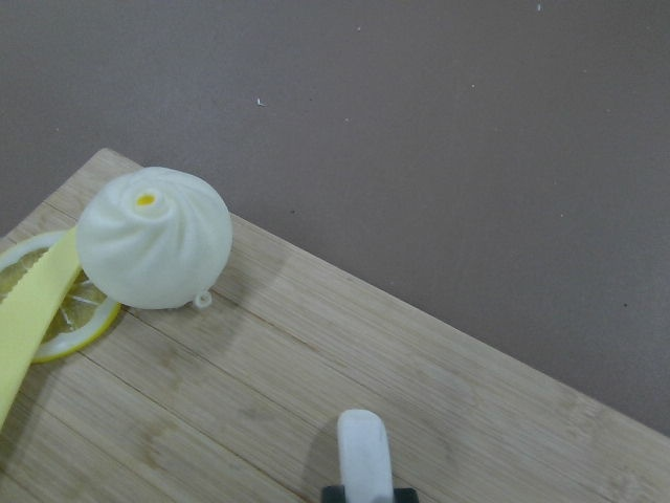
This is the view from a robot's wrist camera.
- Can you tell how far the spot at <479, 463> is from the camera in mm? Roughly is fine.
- 177 millimeters.
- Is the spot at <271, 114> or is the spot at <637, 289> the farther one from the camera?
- The spot at <271, 114> is farther.
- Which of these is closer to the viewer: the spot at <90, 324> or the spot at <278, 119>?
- That's the spot at <90, 324>.
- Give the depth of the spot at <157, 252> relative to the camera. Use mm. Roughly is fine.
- 176 millimeters, roughly.
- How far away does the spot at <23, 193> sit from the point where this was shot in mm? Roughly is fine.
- About 245 millimeters.
